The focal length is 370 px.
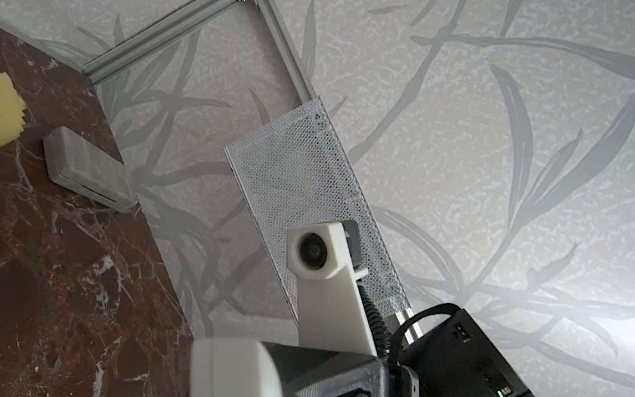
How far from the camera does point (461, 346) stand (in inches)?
10.52

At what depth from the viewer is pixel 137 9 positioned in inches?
24.48

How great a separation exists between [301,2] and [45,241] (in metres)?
0.59

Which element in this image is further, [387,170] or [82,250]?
[387,170]

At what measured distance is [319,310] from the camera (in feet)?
0.79

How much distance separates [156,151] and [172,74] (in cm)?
14.7

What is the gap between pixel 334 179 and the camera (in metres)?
0.69

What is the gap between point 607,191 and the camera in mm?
748

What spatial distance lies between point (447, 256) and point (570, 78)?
35.7 cm

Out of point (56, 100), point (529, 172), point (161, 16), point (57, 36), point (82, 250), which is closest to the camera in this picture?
point (82, 250)

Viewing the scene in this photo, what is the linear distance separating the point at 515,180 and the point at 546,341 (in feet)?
0.89

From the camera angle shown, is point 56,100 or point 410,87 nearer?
point 56,100

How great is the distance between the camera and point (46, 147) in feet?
1.40

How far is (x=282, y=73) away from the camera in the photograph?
723mm

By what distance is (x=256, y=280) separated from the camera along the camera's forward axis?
0.72 meters

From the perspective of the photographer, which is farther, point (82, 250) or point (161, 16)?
point (161, 16)

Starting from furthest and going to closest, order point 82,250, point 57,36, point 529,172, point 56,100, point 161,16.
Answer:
point 529,172
point 161,16
point 57,36
point 56,100
point 82,250

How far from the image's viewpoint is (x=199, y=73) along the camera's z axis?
0.71 m

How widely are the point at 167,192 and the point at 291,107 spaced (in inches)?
11.51

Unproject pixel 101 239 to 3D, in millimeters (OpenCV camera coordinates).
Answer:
(-308, 55, 485)

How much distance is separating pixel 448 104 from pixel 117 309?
64.3 cm

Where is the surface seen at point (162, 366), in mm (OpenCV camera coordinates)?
(-229, 231, 514)

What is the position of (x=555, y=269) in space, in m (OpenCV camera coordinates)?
(0.405, 0.116, 0.743)
